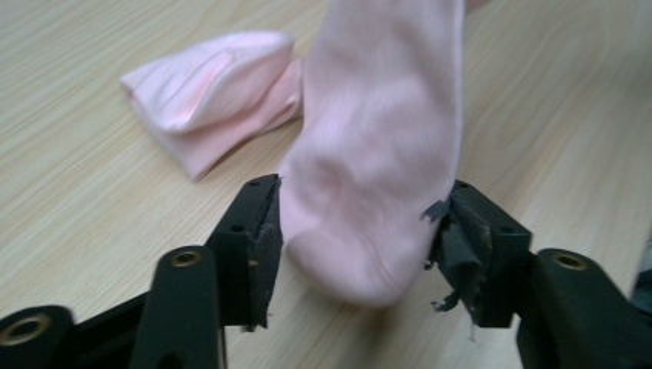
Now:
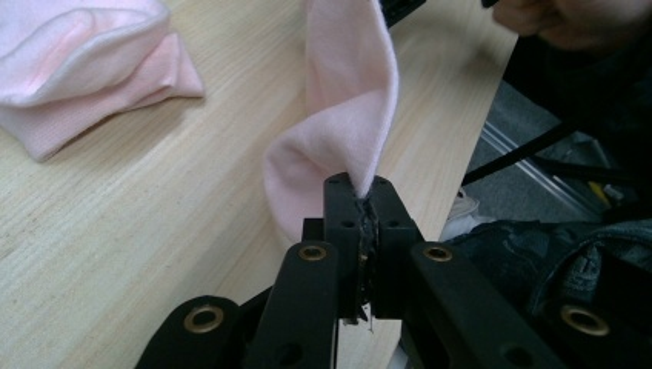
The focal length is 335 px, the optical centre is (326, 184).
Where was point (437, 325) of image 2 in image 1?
on the gripper
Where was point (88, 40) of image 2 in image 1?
[228, 70]
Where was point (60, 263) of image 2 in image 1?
hidden
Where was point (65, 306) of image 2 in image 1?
hidden
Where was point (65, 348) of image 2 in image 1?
hidden
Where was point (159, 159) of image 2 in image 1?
hidden
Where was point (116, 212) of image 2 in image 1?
hidden
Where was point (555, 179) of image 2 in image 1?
out of view
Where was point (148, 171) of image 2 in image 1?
hidden
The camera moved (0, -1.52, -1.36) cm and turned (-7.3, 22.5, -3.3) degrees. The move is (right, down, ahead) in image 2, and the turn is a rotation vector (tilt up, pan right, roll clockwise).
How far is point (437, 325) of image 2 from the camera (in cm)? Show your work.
In image 1: it moves with the camera, so can't triangulate
Estimated depth ~ 6.0 cm
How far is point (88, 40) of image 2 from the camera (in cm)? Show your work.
In image 1: (228, 70)
Lens distortion: small
Corrected for the turn = (228, 70) rotated by (7.3, -22.5, 3.3) degrees = (54, -27)
Disparity in y = -27 - 40 = -67 px
Pixels from centre = -27 - 184 = -211 px
Depth = (focal length * move down - pixels from centre * move ahead) / disparity = (335 * (-1.52) - (-211) * (-1.36)) / (-67) = (-509.2 - 286.96) / (-67) = -796.16 / (-67) = 11.9 cm
